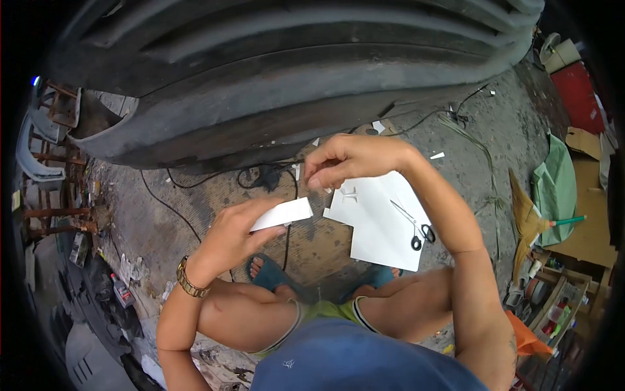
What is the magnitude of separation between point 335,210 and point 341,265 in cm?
19.5

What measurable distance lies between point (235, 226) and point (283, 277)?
46.9 centimetres

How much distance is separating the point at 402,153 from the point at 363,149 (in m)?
0.05

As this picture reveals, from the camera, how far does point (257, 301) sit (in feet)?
1.20

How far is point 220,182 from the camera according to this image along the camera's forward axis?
670 millimetres

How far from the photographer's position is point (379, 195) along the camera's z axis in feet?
2.13

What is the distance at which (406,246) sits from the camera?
2.131ft

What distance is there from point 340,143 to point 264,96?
4.72 inches

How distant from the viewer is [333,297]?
0.64 metres

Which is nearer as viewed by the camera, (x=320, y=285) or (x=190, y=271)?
(x=190, y=271)

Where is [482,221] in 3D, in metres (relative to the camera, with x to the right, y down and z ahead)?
(0.725, 0.095, 0.666)

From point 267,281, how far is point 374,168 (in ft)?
1.76

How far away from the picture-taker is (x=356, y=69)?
22.6cm

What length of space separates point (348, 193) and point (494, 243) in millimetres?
787

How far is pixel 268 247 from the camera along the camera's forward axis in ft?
2.18

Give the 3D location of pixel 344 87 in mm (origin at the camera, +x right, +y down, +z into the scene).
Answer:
(35, -153, 242)

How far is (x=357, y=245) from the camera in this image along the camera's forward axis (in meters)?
0.63

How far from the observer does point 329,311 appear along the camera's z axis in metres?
0.46

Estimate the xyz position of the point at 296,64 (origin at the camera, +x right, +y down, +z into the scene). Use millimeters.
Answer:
(-28, -171, 209)
